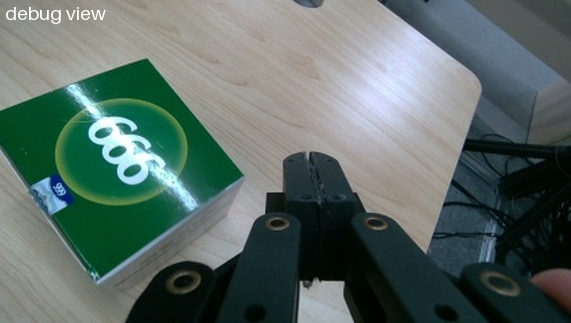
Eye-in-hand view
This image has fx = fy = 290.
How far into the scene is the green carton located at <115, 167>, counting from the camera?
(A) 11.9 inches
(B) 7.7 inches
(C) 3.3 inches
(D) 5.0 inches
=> (D) 5.0 inches
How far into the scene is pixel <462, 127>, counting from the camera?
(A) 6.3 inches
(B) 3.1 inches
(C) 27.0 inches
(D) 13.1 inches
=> (D) 13.1 inches
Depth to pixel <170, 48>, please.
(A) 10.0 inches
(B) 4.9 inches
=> (A) 10.0 inches
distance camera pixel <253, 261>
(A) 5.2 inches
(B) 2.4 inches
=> (B) 2.4 inches
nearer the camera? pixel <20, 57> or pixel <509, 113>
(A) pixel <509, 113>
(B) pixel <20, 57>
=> (B) pixel <20, 57>
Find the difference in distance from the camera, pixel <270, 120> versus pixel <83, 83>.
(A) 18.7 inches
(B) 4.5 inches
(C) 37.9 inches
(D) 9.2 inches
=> (B) 4.5 inches
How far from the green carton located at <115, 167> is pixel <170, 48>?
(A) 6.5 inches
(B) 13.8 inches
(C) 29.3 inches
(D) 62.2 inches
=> (A) 6.5 inches
